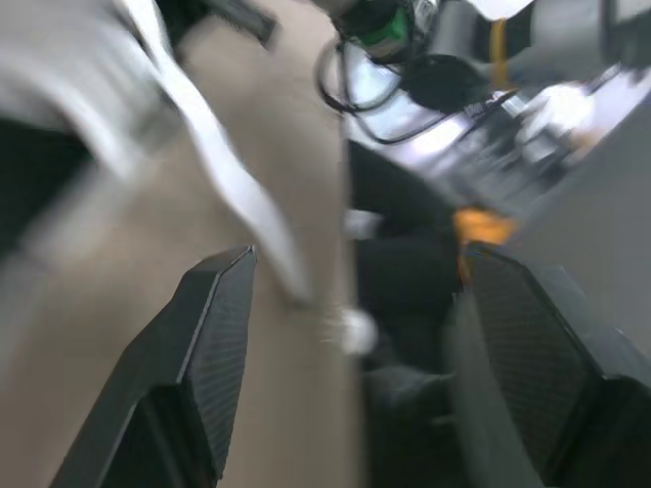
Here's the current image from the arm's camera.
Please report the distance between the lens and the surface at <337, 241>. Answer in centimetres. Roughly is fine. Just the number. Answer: 25
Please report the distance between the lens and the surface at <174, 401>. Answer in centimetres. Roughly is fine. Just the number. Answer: 6
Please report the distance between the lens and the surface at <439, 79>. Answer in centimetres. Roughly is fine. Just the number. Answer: 32
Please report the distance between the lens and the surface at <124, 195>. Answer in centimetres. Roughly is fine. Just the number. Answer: 18
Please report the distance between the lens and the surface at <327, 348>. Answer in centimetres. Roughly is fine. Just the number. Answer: 19
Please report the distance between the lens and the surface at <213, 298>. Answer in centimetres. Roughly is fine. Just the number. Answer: 7
